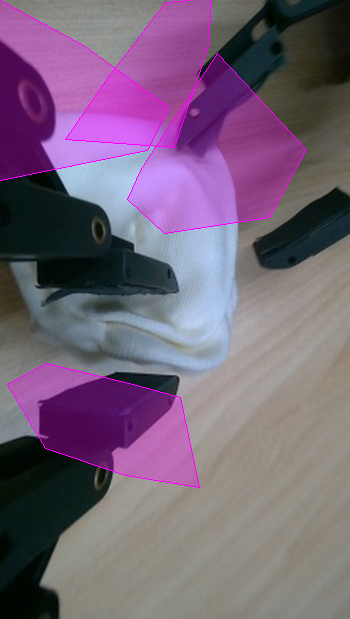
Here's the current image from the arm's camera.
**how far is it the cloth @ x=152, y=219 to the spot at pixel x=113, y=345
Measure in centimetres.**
A string stretched from the cloth @ x=152, y=219 to the spot at pixel x=113, y=345 would measure 4 centimetres.

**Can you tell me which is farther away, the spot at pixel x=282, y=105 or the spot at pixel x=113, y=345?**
Between the spot at pixel x=282, y=105 and the spot at pixel x=113, y=345, the one lying at greater depth is the spot at pixel x=282, y=105.

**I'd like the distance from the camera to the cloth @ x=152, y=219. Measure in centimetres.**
Relative to the camera, the cloth @ x=152, y=219 sits at a depth of 9 centimetres.

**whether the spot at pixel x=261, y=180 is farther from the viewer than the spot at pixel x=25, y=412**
Yep.

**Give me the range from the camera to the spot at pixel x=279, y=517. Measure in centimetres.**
The range from the camera to the spot at pixel x=279, y=517 is 19 centimetres.

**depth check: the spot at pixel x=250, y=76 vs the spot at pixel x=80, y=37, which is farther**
In terms of distance to the camera, between the spot at pixel x=250, y=76 and the spot at pixel x=80, y=37 the larger belongs to the spot at pixel x=80, y=37.

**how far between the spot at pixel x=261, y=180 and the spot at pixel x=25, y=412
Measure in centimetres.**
Going straight from the spot at pixel x=261, y=180 to the spot at pixel x=25, y=412 covers 15 centimetres.

